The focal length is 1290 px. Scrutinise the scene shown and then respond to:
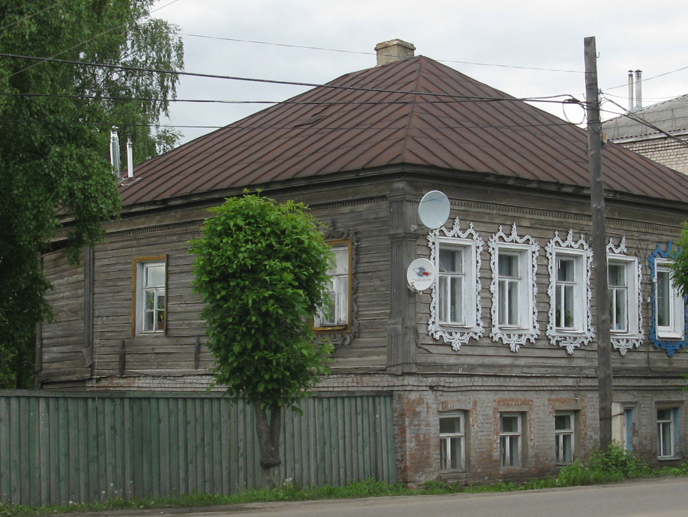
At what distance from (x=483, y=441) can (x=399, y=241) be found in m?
4.53

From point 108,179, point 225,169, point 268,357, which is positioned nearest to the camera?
point 268,357

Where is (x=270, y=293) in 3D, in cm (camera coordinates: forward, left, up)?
(2027, 115, -55)

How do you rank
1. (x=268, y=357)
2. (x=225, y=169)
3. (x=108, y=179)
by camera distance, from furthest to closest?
(x=225, y=169), (x=108, y=179), (x=268, y=357)

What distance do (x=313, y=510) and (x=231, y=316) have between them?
13.8 ft

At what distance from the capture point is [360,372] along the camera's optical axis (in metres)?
25.9

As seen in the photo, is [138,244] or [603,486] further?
[138,244]

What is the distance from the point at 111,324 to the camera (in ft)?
106

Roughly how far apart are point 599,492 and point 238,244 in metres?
6.91

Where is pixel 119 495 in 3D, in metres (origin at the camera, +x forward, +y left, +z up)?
(21.14, 3.67, -3.88)

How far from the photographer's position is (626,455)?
84.7 feet

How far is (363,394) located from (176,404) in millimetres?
4120

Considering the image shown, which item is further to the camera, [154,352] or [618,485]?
[154,352]

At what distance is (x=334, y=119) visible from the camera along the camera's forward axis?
30064 mm

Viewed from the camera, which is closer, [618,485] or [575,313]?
[618,485]

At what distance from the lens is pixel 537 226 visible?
28153mm

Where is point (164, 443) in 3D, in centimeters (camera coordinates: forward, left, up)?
(2168, 302, -311)

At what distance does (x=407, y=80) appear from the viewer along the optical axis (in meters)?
30.5

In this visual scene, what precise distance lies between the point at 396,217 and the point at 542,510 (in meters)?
9.94

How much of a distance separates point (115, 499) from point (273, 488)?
2.60 m

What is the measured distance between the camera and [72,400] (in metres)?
20.9

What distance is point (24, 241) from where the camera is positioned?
24.2m

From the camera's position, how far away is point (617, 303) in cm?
3030
